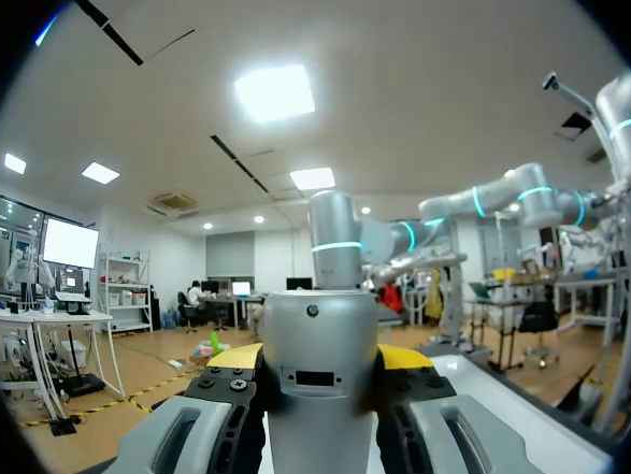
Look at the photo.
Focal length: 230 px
I'd like the distance from the camera to the point at x=198, y=296. (Unit: meters) No need to be exact. Number only.
=> 4.8
What's the z-distance of the point at x=366, y=164 from the camera? (Unit: meters) No need to be exact. Number only.
=> 3.1
How far back from the point at x=270, y=326 is the point at x=366, y=115 along the optical axis? (Unit: meters) No need to be exact. Number only.
=> 2.0
